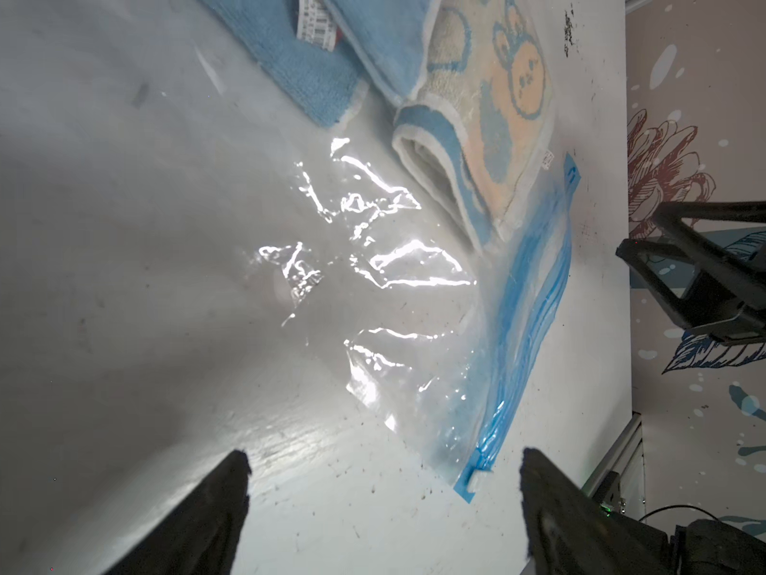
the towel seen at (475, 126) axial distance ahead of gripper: 125 mm.
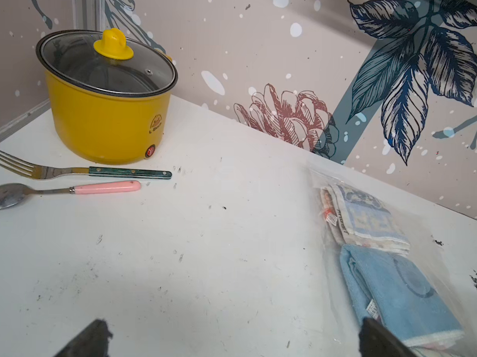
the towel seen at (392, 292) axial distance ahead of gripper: 195 mm.
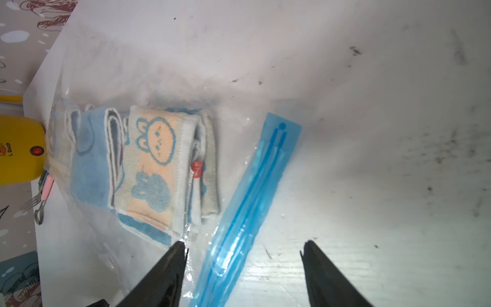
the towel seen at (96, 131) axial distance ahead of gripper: 168 mm.
